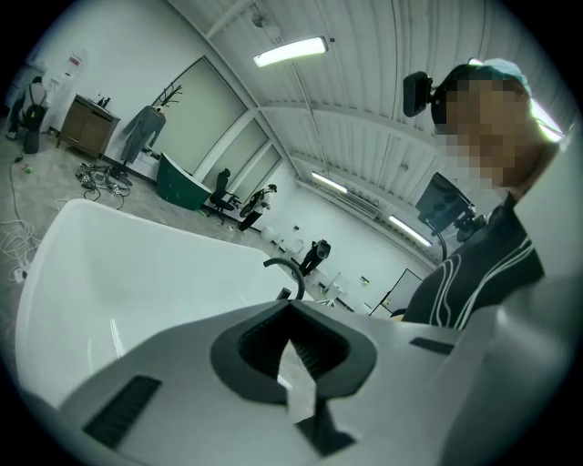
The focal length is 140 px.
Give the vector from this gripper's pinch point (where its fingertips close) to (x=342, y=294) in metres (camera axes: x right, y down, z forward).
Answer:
(1.665, 1.844, 3.735)

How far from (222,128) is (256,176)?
1.642 m

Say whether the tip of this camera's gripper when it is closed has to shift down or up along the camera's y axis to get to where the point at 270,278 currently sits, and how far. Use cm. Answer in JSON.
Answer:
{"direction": "down", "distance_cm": 37.2}

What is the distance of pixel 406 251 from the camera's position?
10.956 feet

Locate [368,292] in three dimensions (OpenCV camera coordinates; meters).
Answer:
(2.385, 1.788, 3.566)

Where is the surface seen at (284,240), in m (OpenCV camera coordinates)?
(-0.140, 0.282, 4.896)

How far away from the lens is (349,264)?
155.55 inches

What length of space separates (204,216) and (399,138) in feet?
11.983

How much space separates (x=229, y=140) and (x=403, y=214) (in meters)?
4.394

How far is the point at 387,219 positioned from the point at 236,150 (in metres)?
4.517

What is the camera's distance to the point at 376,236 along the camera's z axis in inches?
149.56

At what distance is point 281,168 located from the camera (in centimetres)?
418.0

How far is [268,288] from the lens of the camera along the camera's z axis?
120.0cm

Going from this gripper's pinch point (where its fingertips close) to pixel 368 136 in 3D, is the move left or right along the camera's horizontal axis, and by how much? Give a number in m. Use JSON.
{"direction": "right", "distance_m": 1.260}

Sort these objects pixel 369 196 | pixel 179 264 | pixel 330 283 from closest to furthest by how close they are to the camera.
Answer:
pixel 179 264
pixel 369 196
pixel 330 283

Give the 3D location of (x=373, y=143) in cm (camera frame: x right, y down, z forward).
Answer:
(136.8, -145.5, 178.0)

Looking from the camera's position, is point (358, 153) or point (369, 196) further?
point (369, 196)

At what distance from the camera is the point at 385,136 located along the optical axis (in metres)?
1.504

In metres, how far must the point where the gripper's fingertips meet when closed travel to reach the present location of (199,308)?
1.020

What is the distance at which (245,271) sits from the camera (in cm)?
120.4

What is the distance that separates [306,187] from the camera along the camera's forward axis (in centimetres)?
471.3

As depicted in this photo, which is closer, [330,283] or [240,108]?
[240,108]

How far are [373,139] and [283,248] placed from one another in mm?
3929

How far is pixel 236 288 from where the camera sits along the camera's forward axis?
1.137 m

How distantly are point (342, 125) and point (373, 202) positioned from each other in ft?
7.457

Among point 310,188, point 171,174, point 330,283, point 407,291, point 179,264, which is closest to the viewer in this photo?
point 179,264
